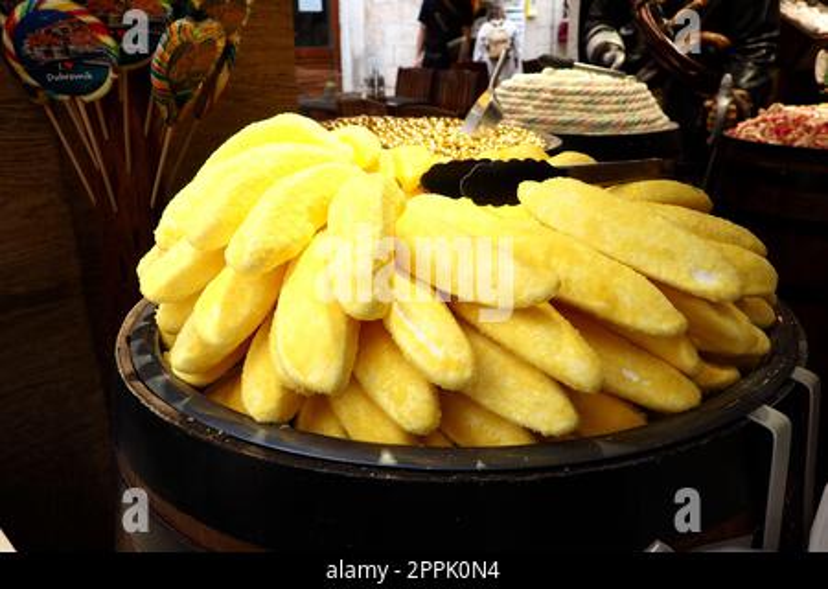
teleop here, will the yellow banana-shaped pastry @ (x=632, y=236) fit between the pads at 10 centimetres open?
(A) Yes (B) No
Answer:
(A)
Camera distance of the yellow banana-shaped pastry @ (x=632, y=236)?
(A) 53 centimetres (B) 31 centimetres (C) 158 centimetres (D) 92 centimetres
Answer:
(D)
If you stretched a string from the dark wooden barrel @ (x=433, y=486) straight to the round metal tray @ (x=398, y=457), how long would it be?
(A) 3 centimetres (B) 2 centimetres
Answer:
(A)
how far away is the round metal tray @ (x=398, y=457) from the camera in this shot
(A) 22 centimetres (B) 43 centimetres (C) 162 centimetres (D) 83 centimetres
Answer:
(D)
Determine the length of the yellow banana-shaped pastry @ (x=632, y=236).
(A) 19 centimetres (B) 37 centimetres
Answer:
(A)
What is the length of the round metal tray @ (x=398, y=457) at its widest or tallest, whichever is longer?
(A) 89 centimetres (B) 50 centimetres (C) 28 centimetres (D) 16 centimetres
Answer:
(B)
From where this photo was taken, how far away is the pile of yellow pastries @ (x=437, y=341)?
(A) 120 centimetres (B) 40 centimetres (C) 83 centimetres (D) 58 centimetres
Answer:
(C)
